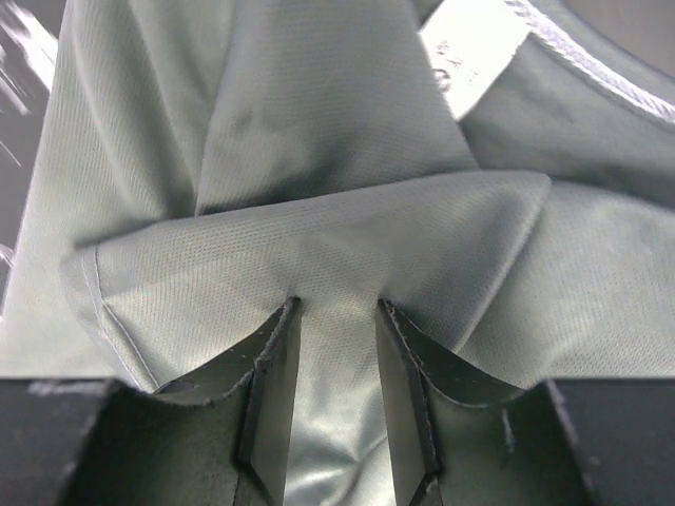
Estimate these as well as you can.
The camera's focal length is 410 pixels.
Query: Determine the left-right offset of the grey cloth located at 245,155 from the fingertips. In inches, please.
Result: left by 1.1 inches
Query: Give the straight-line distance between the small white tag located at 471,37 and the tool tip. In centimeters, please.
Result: 9.5 centimeters
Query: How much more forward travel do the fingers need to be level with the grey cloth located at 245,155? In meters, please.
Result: 0.027 meters
